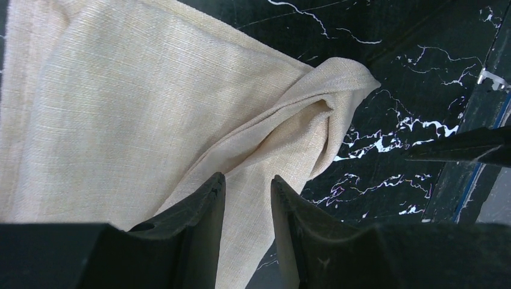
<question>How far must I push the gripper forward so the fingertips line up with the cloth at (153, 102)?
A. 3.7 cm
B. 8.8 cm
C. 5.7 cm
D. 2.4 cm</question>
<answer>D</answer>
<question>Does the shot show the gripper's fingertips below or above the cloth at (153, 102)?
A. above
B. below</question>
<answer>B</answer>
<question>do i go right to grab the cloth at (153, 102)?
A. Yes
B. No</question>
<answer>B</answer>
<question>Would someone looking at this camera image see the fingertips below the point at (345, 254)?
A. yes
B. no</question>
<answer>B</answer>
